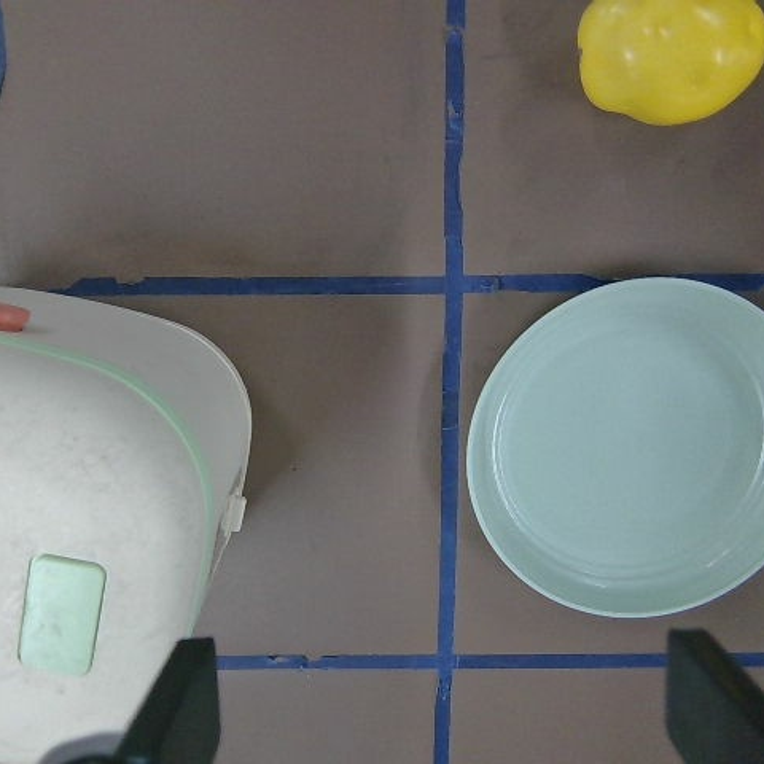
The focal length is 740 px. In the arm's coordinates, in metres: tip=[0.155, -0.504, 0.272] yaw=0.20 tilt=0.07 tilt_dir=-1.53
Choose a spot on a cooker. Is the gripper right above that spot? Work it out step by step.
Cooker: pixel (29, 524)
Going straight down, the gripper lands at: (409, 403)
Offset right in the picture ≈ -0.134 m
Offset up in the picture ≈ -0.005 m
Picture right, in the arm's axes = (cos(yaw), sin(yaw)) = (cos(0.20), sin(0.20)) = (0.980, 0.199)
Picture up, in the arm's axes = (-sin(yaw), cos(yaw)) = (-0.199, 0.980)
Move = offset right × picture right + offset up × picture up = -0.134 × (0.980, 0.199) + (-0.005) × (-0.199, 0.980) = (-0.130, -0.032) m
New position = tip + move = (0.155, -0.504) + (-0.130, -0.032) = (0.025, -0.536) m
Length of the move = √((-0.130)² + (-0.032)²) = 0.134 m
Lined up (within 0.02 m)? 0.134 ≥ 0.02, so no
